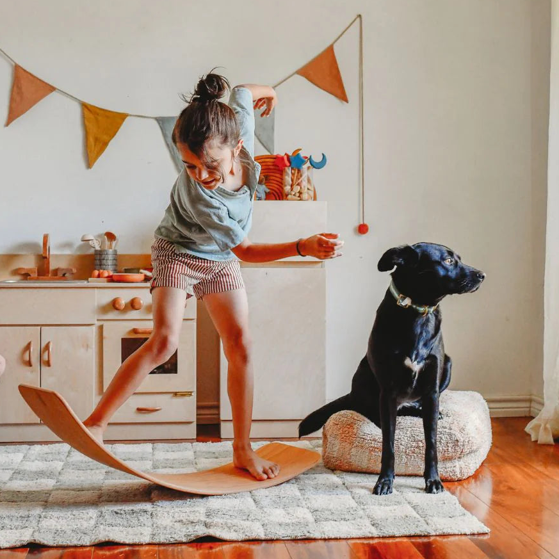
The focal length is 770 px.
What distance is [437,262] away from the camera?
2.10 metres

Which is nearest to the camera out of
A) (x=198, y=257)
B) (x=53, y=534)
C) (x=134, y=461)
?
(x=53, y=534)

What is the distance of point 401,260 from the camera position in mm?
2094

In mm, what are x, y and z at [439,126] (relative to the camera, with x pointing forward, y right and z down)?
(3408, 719, -687)

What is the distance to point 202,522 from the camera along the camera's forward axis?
189 centimetres

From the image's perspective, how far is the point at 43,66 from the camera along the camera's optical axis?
10.6 ft

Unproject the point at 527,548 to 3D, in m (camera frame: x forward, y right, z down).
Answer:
(1.74, 0.57, 0.61)

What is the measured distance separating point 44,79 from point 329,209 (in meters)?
1.32

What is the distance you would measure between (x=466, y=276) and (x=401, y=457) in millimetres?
614

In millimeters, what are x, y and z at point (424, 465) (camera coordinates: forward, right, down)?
(2311, 438, 564)

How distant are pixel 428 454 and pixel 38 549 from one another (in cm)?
107

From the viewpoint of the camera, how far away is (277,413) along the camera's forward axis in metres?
2.98

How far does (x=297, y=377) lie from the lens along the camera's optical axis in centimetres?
297

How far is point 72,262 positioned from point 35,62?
2.81ft

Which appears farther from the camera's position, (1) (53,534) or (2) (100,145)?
(2) (100,145)

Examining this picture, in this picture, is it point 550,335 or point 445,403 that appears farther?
point 550,335

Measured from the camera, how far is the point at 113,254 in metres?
3.15

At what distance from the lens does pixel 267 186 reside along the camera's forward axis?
3.09 meters

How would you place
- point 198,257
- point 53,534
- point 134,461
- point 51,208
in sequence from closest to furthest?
point 53,534 → point 198,257 → point 134,461 → point 51,208

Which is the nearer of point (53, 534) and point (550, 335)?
point (53, 534)

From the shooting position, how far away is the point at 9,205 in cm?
324

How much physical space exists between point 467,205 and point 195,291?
1.64 meters

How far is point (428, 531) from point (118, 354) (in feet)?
4.92
